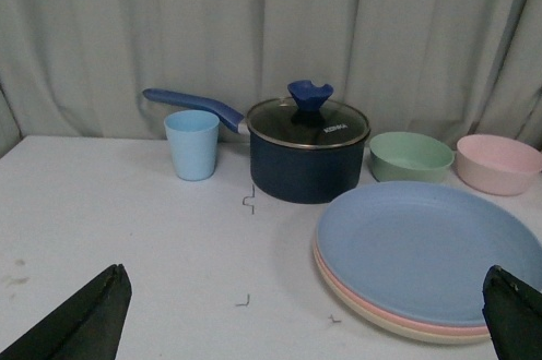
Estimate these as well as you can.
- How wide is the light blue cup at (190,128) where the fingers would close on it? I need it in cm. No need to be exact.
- 6 centimetres.
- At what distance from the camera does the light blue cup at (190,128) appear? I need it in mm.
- 637 millimetres.
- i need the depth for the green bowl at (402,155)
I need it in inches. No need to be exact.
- 27 inches.
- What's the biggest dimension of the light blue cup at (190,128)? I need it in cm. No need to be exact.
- 10 centimetres.
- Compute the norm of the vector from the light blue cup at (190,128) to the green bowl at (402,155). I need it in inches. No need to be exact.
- 13 inches.
